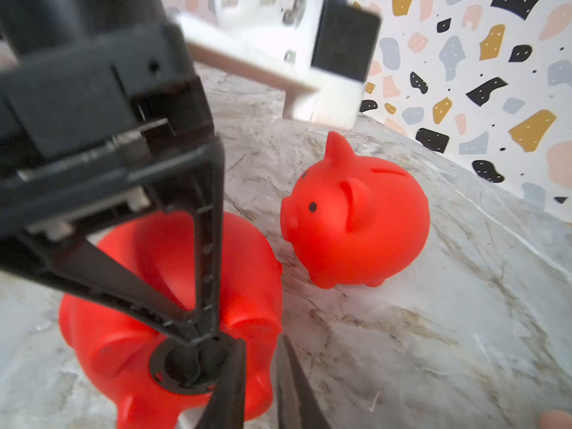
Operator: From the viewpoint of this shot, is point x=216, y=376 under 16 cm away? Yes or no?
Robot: Yes
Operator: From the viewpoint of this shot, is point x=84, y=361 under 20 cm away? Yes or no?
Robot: Yes
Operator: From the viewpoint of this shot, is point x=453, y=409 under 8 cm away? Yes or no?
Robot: No
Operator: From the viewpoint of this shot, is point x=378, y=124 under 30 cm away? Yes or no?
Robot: No
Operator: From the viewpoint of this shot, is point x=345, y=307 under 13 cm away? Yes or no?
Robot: No
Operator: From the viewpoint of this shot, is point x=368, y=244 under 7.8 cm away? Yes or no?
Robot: No
